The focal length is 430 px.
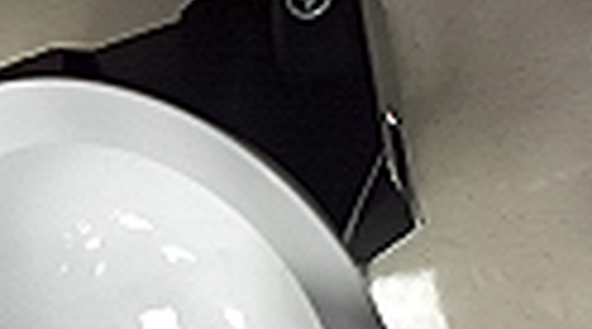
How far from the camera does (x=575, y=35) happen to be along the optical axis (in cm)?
67.4

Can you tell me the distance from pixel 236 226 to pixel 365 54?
330 mm

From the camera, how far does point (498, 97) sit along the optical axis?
689 mm

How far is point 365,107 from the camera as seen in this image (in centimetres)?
43.6

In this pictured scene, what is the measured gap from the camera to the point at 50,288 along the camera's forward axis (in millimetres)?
156

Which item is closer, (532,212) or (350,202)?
(350,202)

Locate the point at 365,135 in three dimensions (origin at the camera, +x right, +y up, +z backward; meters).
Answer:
(0.067, 0.028, -0.427)

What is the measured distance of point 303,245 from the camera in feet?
0.508

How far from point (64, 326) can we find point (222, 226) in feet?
0.227

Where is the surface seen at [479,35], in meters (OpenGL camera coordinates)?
(0.290, 0.203, -0.707)

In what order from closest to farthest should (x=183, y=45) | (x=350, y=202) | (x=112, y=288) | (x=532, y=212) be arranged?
(x=112, y=288), (x=350, y=202), (x=183, y=45), (x=532, y=212)

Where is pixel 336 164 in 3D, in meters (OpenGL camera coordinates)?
(0.040, 0.000, -0.429)

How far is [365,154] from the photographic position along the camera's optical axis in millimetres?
422

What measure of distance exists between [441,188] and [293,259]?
1.910 feet

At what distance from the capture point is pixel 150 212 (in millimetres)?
165

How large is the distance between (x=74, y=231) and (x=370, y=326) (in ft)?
0.377

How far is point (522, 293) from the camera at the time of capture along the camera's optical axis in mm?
651

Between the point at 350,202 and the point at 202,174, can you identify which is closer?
the point at 202,174

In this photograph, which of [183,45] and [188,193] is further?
[183,45]

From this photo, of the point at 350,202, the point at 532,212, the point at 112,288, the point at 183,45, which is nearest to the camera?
the point at 112,288

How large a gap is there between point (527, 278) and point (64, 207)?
67.4cm

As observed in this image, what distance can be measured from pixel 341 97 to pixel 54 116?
0.328 meters

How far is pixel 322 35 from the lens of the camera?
0.472 meters
